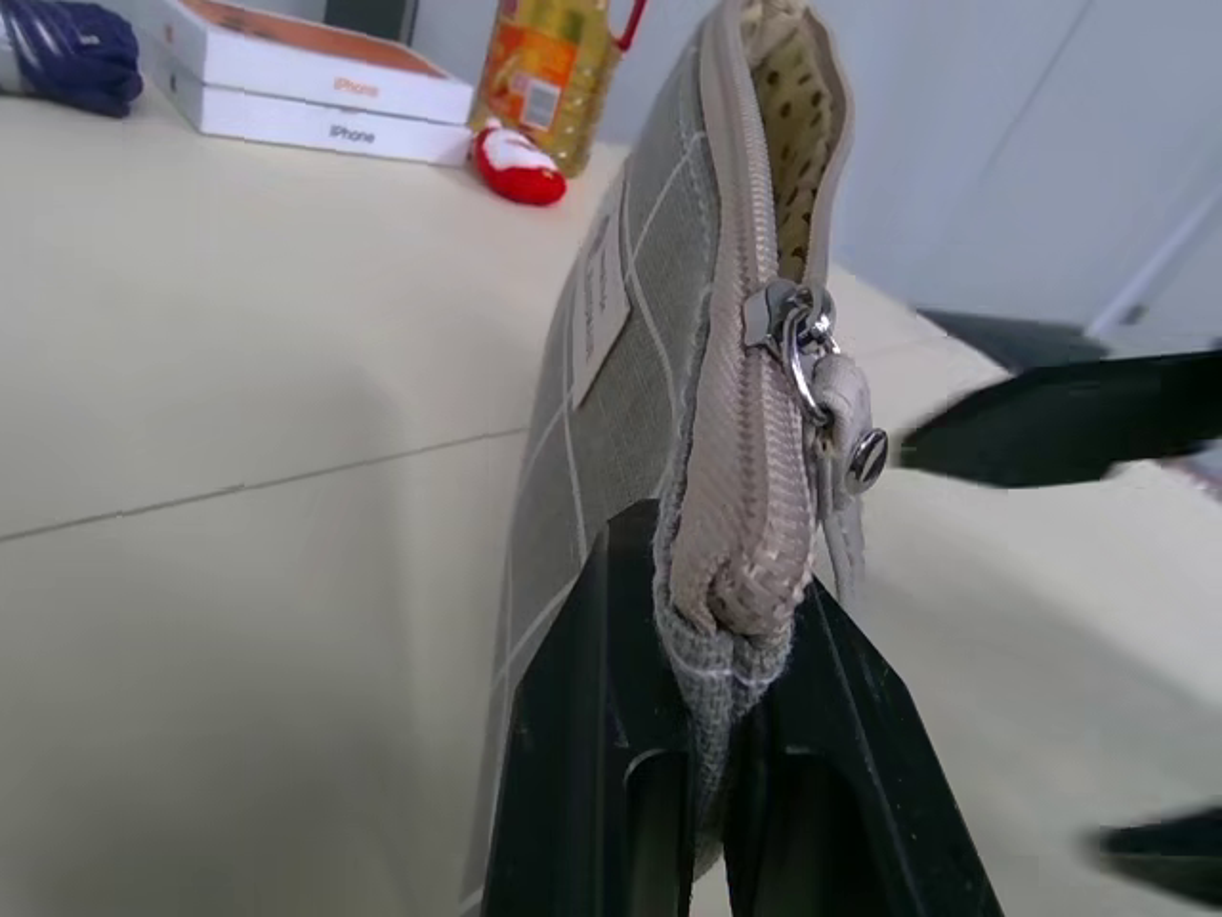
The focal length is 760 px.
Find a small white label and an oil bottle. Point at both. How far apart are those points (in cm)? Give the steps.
Small white label: pixel (600, 304), depth ≈ 14.4 cm
Oil bottle: pixel (554, 48), depth ≈ 56.6 cm
Difference in the image plane ≈ 28.6 cm
Depth difference = 56.6 − 14.4 = 42.2 cm
Total distance = √(difference in the image plane² + depth difference²) = √(28.6² + 42.2²) = 51.0 cm
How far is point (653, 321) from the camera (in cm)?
12.2
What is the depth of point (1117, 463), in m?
0.163
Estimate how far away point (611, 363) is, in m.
0.131
